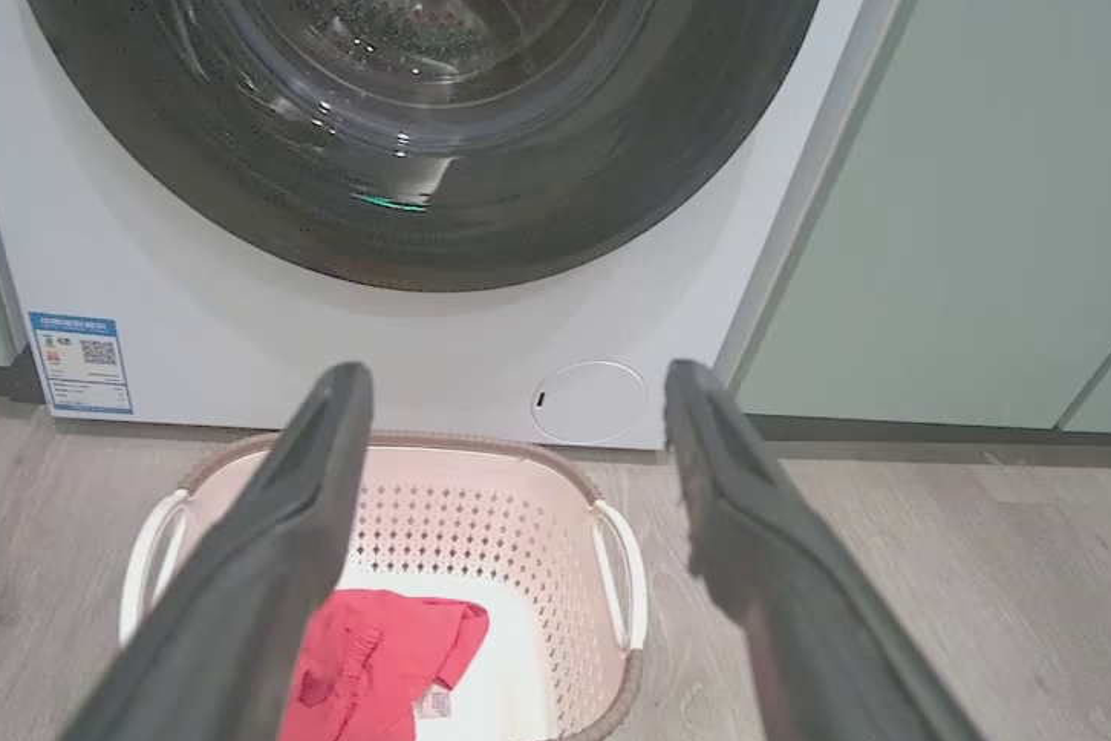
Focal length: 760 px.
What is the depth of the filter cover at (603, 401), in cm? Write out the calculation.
True size ≈ 10.8 cm
Endpoints: (533, 401), (645, 401)
Apparent size = 645 - 533 = 112 px
Depth = focal length * true size / apparent size = 760 * 10.8 / 112 = 73.3 cm
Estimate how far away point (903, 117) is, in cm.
57.5
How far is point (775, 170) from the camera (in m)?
0.585
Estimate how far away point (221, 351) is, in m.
0.636
